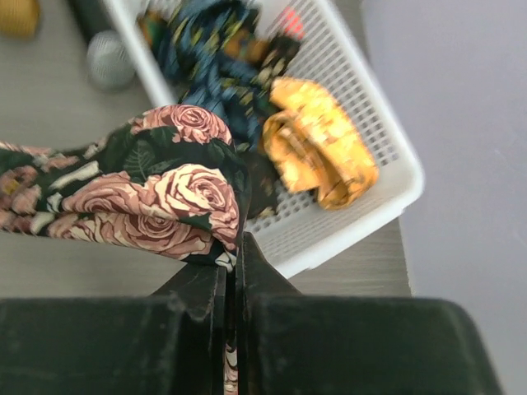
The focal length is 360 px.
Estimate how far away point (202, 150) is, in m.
0.113
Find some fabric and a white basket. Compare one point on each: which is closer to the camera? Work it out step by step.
Fabric: at (315, 148), depth: about 41.7 cm
White basket: at (303, 236), depth: about 37.2 cm
Depths: 37.2 < 41.7
Answer: white basket
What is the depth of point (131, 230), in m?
0.113
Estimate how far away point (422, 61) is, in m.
0.551
